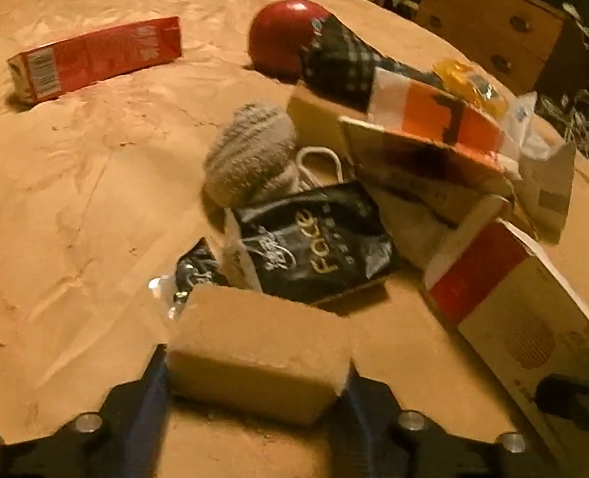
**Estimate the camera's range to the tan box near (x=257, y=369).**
93 millimeters

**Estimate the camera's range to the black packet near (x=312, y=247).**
133 millimeters

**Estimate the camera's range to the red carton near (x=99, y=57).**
208 millimeters

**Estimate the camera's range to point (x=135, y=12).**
408 millimeters

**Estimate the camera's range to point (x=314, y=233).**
135 millimeters

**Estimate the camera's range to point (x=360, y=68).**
181 millimeters

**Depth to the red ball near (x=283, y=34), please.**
245 millimeters

